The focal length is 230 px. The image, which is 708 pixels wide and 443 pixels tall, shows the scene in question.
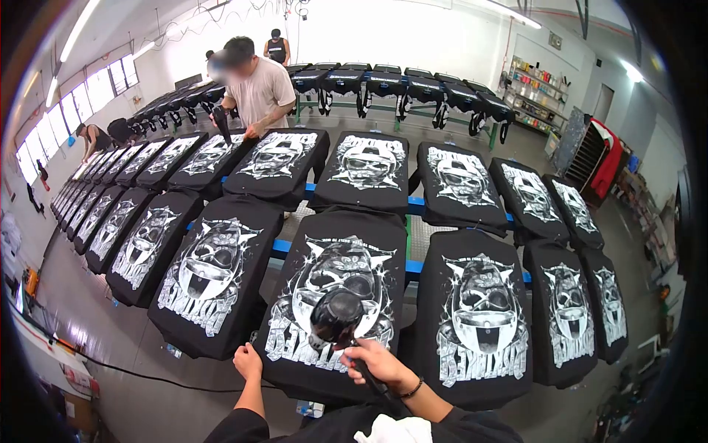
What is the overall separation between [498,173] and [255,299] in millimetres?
1469

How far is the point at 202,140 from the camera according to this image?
1.433 m

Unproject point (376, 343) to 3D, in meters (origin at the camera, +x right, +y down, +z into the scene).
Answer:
(0.051, 0.215, 0.360)

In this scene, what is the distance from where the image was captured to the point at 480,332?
1.856 feet

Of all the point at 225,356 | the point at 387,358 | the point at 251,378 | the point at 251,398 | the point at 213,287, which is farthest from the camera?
the point at 213,287

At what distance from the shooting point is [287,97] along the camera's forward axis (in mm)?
1243

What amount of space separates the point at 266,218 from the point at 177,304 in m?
0.512

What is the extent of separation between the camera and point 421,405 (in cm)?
29.2

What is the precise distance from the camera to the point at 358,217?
0.881 meters

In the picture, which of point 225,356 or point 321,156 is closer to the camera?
point 225,356

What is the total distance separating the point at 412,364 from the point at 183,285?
2.773 feet

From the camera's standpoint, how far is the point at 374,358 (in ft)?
1.049

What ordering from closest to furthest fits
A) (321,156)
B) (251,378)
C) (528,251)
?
1. (251,378)
2. (528,251)
3. (321,156)

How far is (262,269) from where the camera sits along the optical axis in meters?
0.785

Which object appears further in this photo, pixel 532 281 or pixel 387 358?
pixel 532 281

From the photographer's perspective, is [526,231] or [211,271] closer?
[211,271]

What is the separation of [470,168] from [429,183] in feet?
1.075

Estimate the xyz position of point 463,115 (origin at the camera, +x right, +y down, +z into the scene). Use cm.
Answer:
(151.2, -139.0, 243.7)

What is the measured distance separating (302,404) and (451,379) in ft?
1.386

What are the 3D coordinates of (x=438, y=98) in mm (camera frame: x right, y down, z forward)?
(1097, -1500, 2295)

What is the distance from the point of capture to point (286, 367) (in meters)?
0.529

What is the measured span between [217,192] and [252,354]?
0.836 metres

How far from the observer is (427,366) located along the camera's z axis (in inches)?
21.16
